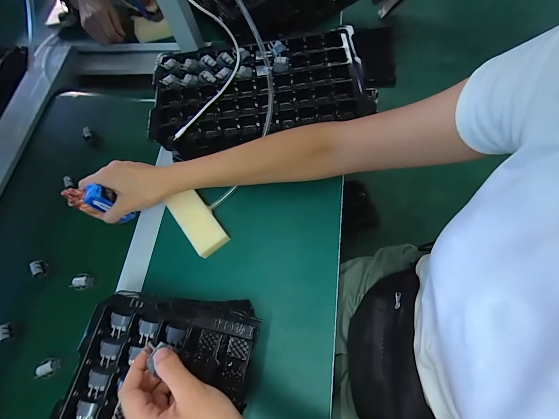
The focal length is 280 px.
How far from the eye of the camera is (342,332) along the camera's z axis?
49.0 centimetres

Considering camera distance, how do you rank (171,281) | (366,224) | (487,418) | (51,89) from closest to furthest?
(487,418) → (171,281) → (51,89) → (366,224)

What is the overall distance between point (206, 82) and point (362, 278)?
1.465 ft

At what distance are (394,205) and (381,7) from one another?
3.338 feet

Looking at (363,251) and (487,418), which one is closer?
(487,418)

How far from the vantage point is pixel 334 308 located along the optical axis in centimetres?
40.5

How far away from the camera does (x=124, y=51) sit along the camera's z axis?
67.2 centimetres

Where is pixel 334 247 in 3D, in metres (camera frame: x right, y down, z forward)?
(0.083, 0.058, 0.431)

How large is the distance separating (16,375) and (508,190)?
667 mm

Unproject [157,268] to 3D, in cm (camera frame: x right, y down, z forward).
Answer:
(-18.6, 8.9, 43.1)

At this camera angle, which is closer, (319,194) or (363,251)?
(319,194)

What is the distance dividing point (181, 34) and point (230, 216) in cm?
37.6

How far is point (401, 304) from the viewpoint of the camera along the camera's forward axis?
0.433 metres

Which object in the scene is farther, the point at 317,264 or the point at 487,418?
the point at 317,264

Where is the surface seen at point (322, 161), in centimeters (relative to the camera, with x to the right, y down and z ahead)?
(5.9, -6.5, 38.4)

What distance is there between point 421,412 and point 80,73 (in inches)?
38.40

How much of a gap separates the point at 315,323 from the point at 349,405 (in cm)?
18.7

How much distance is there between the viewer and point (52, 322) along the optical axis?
45.4 cm

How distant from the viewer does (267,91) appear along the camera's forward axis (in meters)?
0.497

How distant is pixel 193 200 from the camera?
1.492 ft

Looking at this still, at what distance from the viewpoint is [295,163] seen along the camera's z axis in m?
0.389

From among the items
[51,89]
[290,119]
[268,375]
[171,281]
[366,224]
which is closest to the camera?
[268,375]

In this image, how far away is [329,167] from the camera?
39.2 cm
